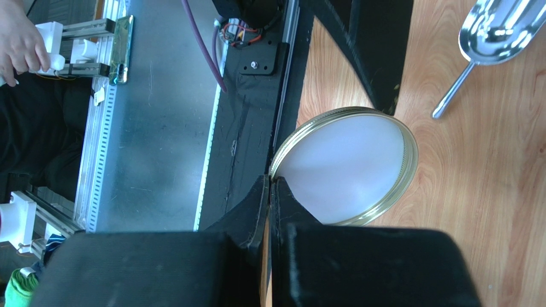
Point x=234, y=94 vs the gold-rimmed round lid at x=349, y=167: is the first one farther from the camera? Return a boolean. true
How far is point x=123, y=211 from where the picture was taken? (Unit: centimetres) about 62.7 cm
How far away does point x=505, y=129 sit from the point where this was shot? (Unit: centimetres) about 27.8 cm
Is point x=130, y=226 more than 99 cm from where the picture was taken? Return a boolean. false
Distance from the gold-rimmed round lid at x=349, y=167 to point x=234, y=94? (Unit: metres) about 0.349 m
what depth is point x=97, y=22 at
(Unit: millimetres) about 687 mm
